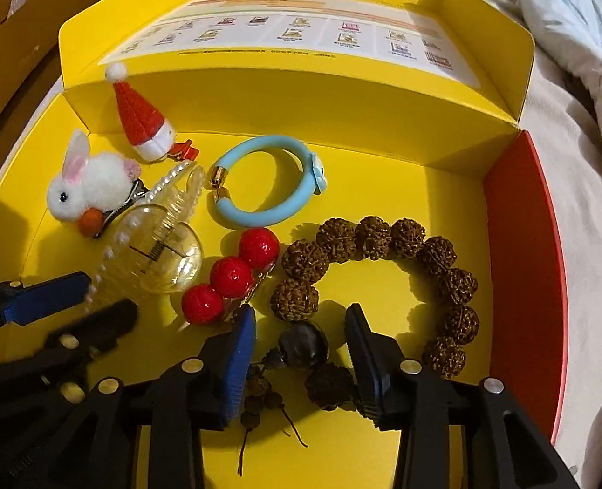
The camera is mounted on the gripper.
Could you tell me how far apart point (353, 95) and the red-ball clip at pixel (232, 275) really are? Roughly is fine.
I get 11 cm.

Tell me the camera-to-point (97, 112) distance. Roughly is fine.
Its depth is about 17 cm.

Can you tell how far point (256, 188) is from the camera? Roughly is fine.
I'd estimate 16 cm.

